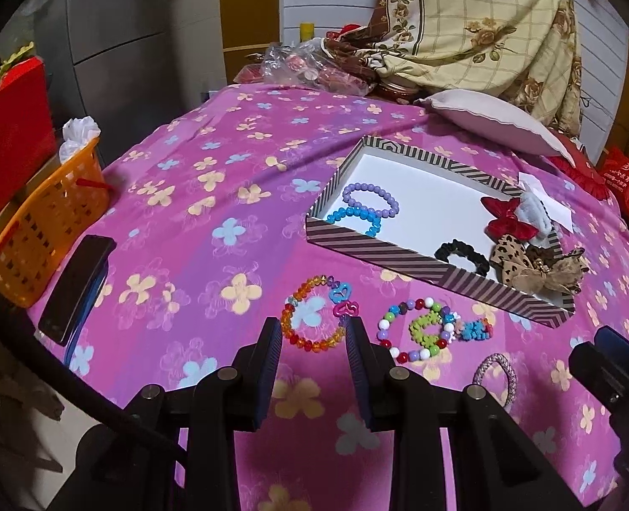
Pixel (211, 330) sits 213 mm from the camera.
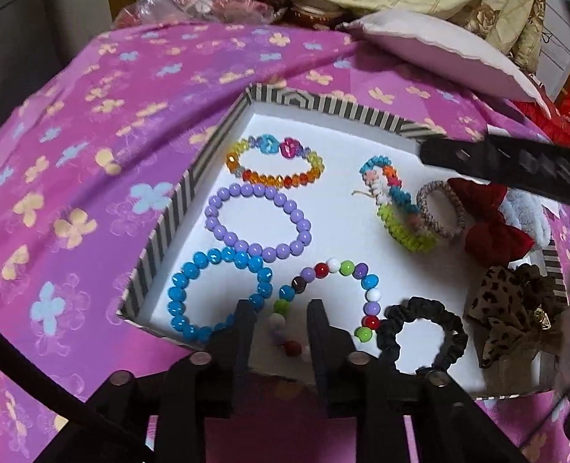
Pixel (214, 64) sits 333 mm from the camera.
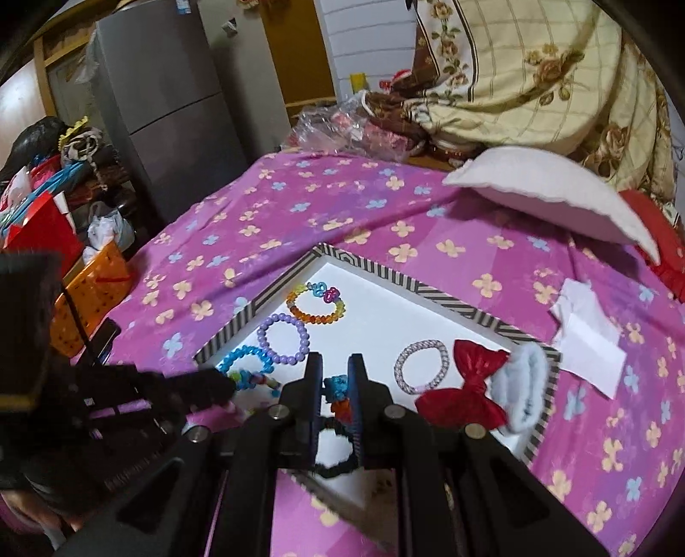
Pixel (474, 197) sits 433 mm from the camera.
